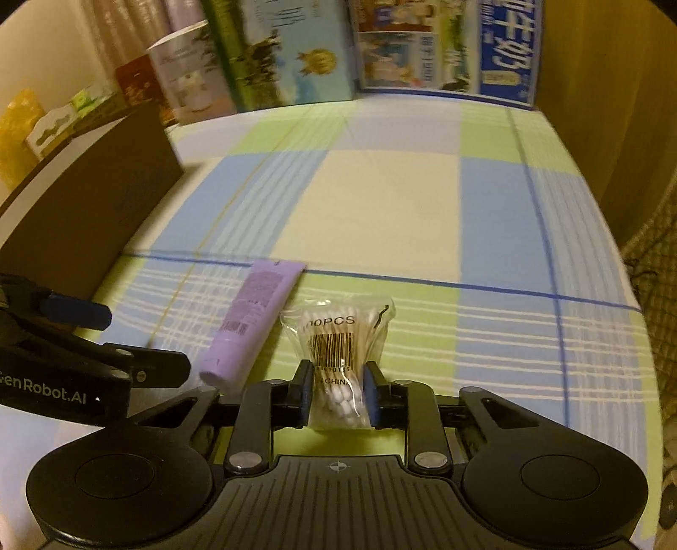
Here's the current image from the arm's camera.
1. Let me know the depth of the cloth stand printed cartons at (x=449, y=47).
13.1 in
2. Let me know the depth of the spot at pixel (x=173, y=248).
11.0 in
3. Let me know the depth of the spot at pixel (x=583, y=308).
7.1 in
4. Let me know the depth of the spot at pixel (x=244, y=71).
15.5 in
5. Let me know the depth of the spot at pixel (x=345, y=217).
10.4 in
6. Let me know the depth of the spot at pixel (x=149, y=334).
8.7 in
